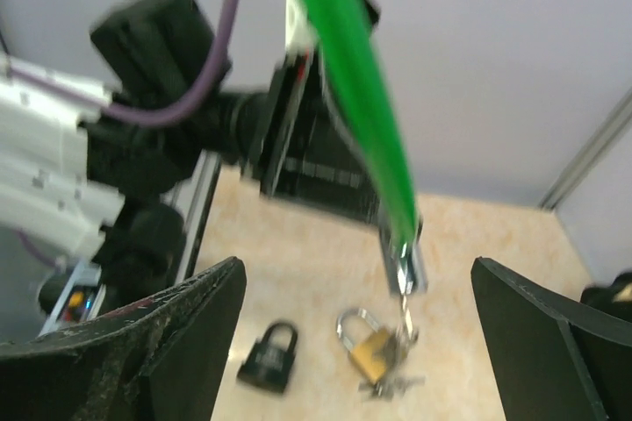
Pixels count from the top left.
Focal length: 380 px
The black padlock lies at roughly 43 centimeters from the camera.
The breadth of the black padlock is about 5 centimeters.
